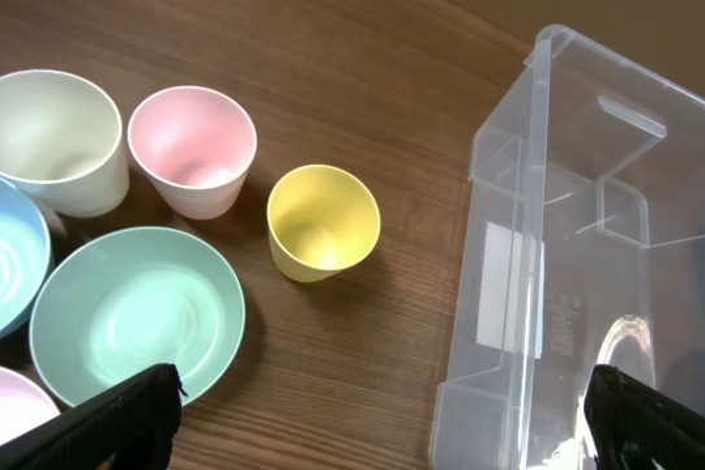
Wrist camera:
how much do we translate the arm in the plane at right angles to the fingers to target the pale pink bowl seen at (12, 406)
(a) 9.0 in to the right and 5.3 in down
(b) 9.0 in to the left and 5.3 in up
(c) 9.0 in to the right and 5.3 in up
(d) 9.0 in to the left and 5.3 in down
(d)
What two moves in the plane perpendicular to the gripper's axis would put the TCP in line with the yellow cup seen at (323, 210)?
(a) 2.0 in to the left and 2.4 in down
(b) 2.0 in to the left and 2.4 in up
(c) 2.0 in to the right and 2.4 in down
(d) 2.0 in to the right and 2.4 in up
(a)
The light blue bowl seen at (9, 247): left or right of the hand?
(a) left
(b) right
(a)
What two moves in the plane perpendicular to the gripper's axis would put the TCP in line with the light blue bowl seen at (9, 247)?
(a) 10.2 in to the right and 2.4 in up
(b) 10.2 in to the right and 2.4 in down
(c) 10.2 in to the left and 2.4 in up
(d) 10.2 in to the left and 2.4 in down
(d)
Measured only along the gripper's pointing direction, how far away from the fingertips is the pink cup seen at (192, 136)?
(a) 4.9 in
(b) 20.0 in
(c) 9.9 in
(c)
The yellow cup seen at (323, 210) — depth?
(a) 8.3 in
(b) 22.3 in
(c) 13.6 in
(c)
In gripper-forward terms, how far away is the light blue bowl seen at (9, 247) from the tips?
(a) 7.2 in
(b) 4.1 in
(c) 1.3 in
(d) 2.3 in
(a)
